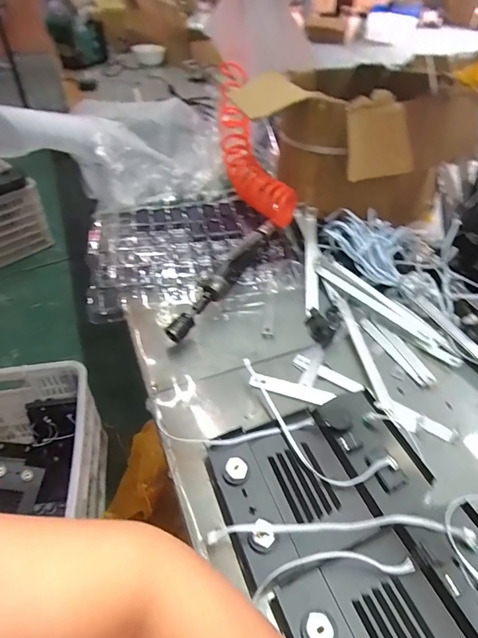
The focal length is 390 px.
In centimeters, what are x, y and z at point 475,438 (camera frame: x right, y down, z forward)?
(29.7, 14.9, 48.4)

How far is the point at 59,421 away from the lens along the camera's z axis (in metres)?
1.160

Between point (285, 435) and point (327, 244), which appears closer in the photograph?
point (285, 435)

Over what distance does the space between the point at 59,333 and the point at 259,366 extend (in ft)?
4.821

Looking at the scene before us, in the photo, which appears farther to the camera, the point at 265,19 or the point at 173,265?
the point at 265,19

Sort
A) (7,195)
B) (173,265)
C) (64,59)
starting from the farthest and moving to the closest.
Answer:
1. (7,195)
2. (64,59)
3. (173,265)

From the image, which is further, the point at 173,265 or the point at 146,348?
the point at 173,265

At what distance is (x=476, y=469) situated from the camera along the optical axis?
0.461 metres

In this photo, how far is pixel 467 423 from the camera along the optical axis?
0.497m

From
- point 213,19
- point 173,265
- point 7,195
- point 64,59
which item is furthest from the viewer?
point 7,195

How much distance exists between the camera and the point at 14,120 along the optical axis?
0.877 m

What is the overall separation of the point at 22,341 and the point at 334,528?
1.780 metres

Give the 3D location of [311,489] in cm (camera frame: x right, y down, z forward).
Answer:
(8.0, 18.8, 42.7)

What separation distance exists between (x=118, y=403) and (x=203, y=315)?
0.985 meters

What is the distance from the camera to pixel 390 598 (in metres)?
0.356

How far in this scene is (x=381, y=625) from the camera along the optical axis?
34.4cm

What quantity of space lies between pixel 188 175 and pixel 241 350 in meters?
0.449

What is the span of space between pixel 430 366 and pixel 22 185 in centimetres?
230.0

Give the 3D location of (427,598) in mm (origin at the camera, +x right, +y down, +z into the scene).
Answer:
(172, 255, 352)

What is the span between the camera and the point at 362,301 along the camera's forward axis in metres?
0.640

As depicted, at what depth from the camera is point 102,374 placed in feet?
4.836

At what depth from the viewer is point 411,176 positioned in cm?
71.0

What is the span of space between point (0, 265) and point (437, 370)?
7.662 ft
